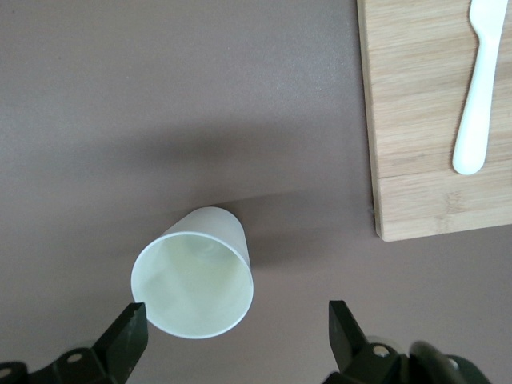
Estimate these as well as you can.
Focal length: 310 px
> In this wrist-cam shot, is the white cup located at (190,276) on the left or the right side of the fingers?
Left.
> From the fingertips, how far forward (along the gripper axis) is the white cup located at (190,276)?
About 0.083 meters.
